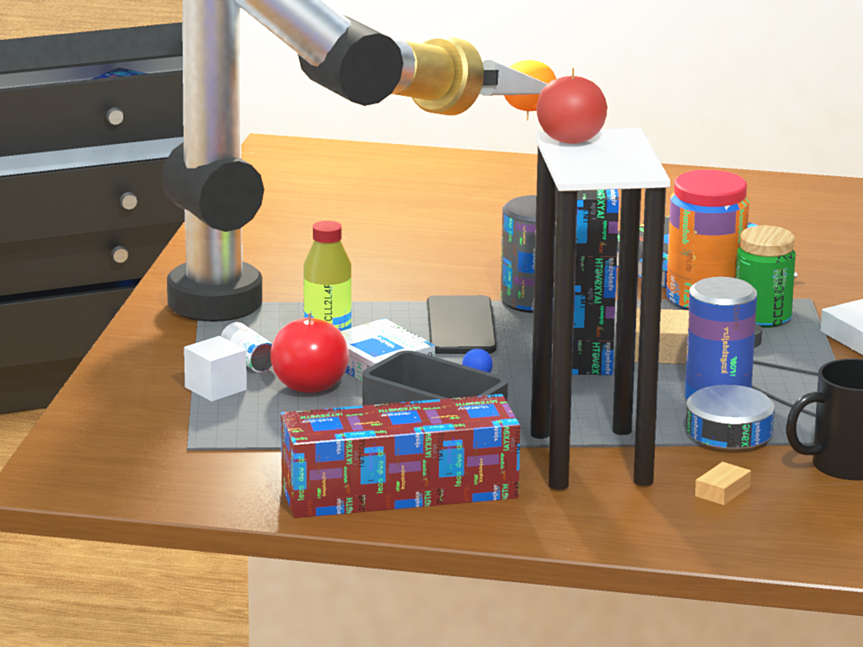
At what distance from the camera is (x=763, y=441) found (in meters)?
2.894

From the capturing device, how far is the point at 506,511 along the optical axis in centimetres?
276.9

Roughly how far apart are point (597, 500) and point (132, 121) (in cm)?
223.2

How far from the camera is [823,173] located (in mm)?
3604

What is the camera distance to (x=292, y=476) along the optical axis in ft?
9.011

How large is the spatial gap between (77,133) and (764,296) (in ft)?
6.418

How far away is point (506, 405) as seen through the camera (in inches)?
110.36

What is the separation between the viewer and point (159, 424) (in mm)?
2938

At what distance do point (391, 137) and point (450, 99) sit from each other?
496 millimetres

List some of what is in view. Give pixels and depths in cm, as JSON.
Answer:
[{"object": "mug", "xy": [834, 420], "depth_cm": 282.1}, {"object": "can", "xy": [720, 334], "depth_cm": 293.0}]

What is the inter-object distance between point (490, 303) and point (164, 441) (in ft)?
1.507

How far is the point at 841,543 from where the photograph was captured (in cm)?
271.6

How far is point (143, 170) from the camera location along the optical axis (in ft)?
15.853

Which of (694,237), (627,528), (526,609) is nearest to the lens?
(627,528)

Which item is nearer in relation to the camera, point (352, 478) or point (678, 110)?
point (352, 478)

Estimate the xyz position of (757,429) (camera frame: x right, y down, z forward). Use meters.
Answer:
(0.314, 0.102, 2.881)

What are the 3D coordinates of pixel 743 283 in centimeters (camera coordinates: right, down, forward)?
(30.9, -4.0, 295.7)

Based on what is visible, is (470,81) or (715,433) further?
(470,81)
